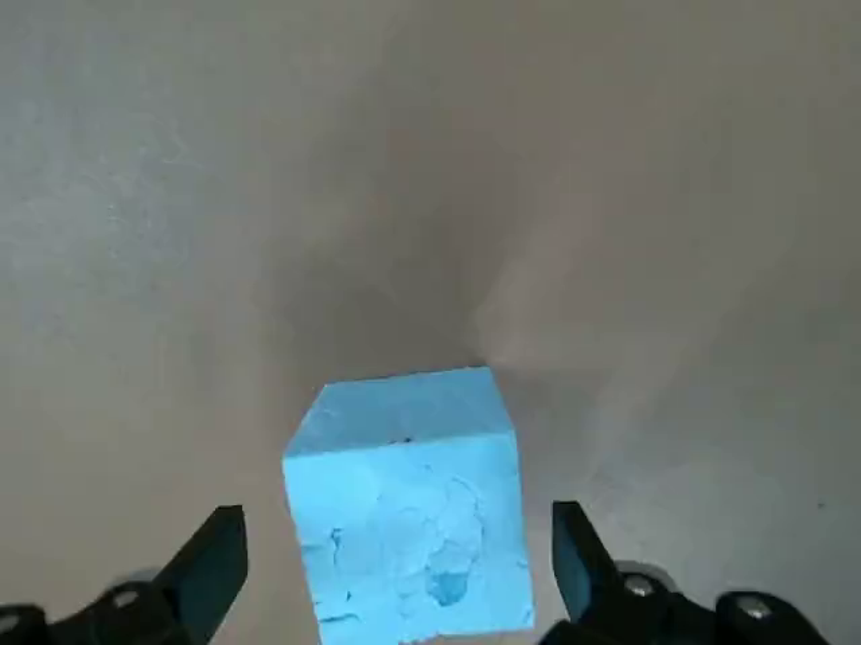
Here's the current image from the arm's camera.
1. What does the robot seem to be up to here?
It seems to be lining up its gripper around an object, either to pick it up or having just let it go.
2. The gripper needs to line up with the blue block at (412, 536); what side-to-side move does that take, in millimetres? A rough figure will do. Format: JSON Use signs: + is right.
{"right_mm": 3}
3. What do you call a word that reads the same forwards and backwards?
A palindrome
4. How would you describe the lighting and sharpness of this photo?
Dim, uneven light with soft shadows; slightly soft focus
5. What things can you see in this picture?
A blue block, two black gripper fingers, and a plain greyish-brown surface
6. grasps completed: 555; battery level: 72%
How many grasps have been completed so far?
555 grasps
